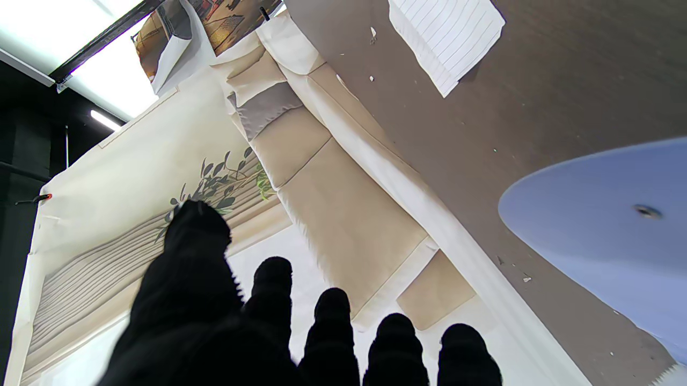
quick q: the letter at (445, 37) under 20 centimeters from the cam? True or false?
False
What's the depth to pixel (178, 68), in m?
About 2.248 meters
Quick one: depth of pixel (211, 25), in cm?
About 225.8 centimeters
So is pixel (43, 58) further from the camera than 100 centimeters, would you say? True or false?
True
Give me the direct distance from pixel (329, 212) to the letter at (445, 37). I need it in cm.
About 44.5 centimeters
